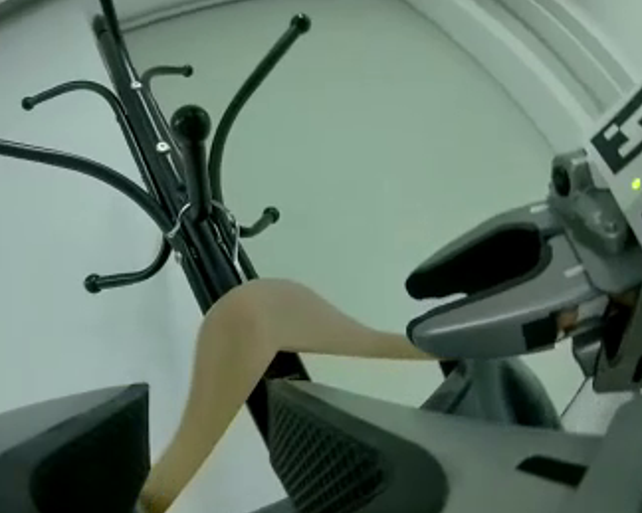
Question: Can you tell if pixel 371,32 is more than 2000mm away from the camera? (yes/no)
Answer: no

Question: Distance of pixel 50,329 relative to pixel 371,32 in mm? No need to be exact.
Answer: Close to 1540mm.

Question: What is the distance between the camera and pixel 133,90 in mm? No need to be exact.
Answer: It's about 253mm away.

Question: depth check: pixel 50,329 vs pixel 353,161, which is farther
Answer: Pixel 353,161 sits farther back.

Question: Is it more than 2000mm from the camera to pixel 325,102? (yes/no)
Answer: no

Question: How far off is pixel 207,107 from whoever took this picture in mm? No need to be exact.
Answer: Roughly 809mm from the viewpoint.

